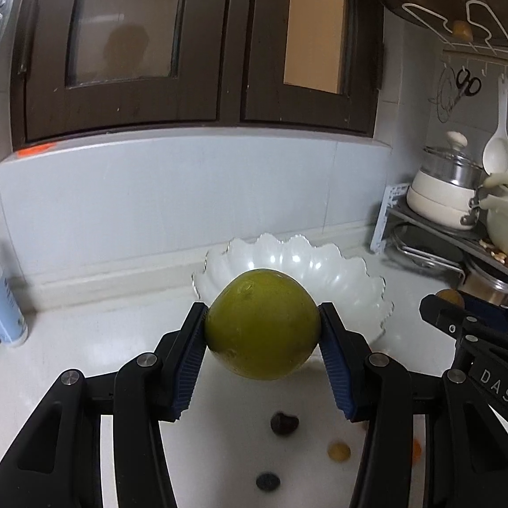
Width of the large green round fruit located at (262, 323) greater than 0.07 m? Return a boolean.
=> False
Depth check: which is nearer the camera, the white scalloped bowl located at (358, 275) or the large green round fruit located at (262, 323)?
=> The large green round fruit
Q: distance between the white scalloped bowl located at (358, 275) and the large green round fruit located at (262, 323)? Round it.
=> 38 cm
